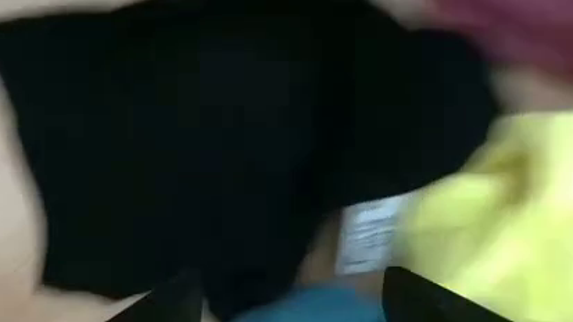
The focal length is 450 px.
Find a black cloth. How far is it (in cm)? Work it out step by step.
Pixel: (215, 145)
Opposite edges: (39, 193), (483, 60)
Size in the image = √((483 − 39)² + (193 − 60)²) = 463 px
True size ≈ 21.0 cm
Distance = focal length × true size / size in the image = 450 × 21.0 / 463 = 20.4 cm
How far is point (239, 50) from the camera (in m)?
0.207
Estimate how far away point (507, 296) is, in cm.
18.1
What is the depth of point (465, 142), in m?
0.195
